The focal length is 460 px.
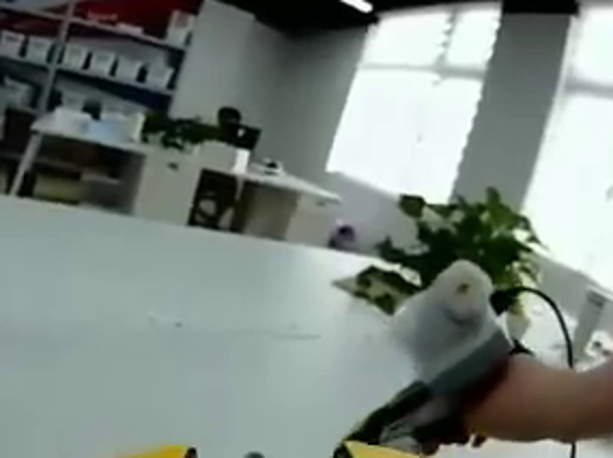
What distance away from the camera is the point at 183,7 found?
5260 millimetres

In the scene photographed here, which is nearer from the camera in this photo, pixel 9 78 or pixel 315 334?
pixel 315 334

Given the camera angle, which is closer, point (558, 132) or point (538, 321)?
point (538, 321)

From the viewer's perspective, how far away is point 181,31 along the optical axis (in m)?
5.247

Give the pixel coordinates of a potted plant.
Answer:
(467, 254)

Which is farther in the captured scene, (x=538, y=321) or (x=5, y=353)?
(x=538, y=321)

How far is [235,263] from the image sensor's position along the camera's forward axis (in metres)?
1.073

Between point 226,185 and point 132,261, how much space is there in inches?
130.41

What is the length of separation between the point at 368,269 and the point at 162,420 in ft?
2.432

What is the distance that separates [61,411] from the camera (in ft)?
1.244

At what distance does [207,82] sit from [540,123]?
4.110m

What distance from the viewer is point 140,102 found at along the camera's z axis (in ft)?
16.693

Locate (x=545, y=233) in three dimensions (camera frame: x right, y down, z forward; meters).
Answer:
(1.513, 0.014, 2.598)

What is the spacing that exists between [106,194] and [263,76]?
2.955 m

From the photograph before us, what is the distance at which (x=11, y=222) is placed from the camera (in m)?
0.821

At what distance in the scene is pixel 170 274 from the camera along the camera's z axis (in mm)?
870

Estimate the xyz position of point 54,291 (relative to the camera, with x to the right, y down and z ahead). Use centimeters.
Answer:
(-38.3, 9.4, 61.5)

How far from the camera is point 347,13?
5.028m
